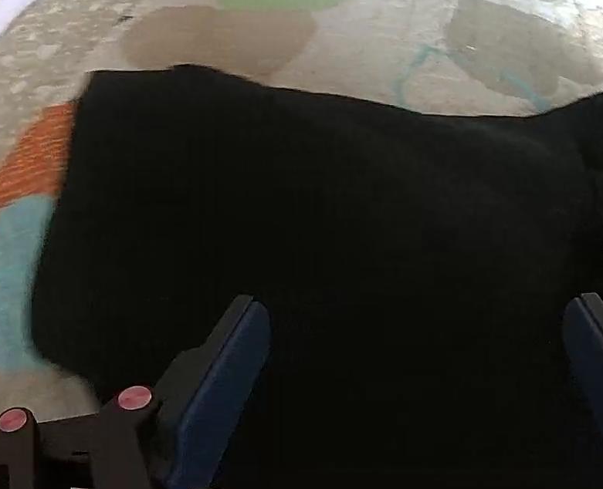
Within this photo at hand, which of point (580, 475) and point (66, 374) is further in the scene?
point (66, 374)

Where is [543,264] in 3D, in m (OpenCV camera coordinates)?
(0.099, 0.010, 0.181)

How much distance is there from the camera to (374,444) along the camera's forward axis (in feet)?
0.51

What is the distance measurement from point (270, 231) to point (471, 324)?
81mm

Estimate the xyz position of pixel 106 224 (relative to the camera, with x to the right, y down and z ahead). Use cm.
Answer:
(-7.7, -0.6, 17.9)

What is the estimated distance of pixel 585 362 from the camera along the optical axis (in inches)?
3.53

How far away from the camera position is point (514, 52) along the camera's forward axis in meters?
0.31

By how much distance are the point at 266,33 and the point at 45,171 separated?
176 mm

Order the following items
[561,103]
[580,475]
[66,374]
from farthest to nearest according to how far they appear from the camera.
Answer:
[561,103] → [66,374] → [580,475]

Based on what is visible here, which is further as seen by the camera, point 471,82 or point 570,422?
point 471,82

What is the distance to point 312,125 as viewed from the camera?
0.20 m

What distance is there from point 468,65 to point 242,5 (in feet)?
0.58

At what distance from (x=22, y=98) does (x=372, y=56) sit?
245 mm

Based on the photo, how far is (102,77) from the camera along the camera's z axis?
20.4cm

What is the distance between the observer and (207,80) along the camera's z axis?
0.670ft

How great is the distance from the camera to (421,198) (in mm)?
187

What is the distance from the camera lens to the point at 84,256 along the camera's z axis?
17.6 cm

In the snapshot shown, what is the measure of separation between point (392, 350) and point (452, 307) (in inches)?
1.08

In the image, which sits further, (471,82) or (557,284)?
(471,82)

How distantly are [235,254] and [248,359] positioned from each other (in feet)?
0.24

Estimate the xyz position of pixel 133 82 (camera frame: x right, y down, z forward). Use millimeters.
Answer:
(-80, -70, 202)

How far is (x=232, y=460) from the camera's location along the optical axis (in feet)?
0.52

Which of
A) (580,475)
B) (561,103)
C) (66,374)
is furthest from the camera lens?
(561,103)
